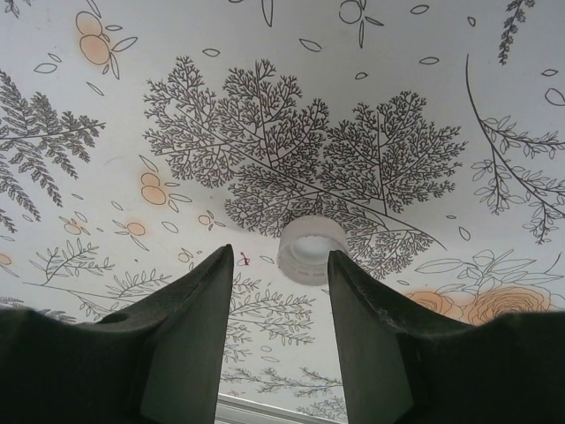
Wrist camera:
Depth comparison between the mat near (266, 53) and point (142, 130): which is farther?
point (142, 130)

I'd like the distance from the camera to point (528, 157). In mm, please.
125

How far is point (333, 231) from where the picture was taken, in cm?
14.7

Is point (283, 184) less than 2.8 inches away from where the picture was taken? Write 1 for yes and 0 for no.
0

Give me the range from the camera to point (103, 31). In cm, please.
11.5

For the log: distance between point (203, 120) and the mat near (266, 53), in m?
0.034

